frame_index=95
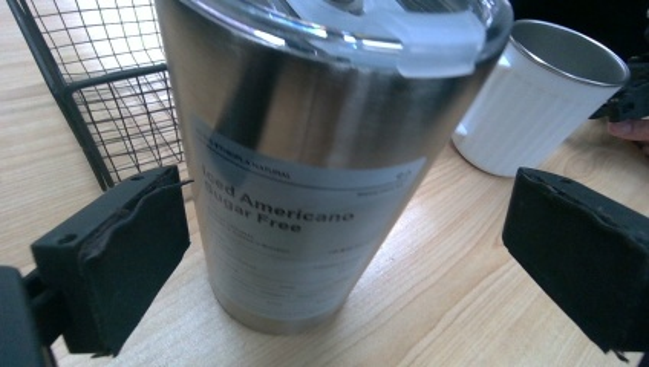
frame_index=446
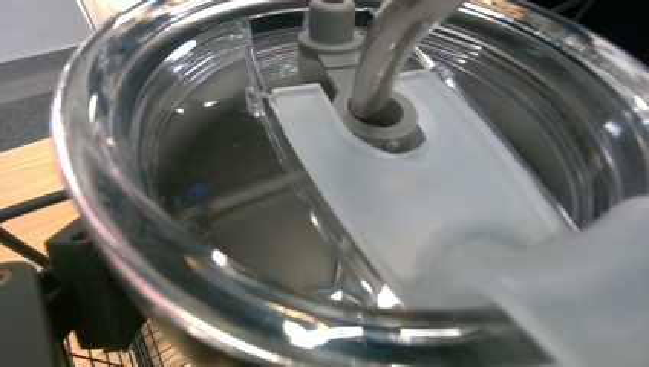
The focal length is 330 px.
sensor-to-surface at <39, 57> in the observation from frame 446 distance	1382mm
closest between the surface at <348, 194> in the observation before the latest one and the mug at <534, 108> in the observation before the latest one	the surface at <348, 194> in the observation before the latest one
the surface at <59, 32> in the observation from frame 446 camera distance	1290mm
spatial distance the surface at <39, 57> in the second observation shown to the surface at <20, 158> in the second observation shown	1547mm
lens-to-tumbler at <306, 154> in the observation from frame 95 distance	72mm
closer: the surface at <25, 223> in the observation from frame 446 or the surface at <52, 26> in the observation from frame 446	the surface at <25, 223> in the observation from frame 446
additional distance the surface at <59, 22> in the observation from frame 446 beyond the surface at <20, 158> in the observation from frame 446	999mm
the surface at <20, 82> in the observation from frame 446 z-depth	1295mm
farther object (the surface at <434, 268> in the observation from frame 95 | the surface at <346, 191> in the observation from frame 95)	the surface at <434, 268> in the observation from frame 95
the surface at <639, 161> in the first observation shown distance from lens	341mm
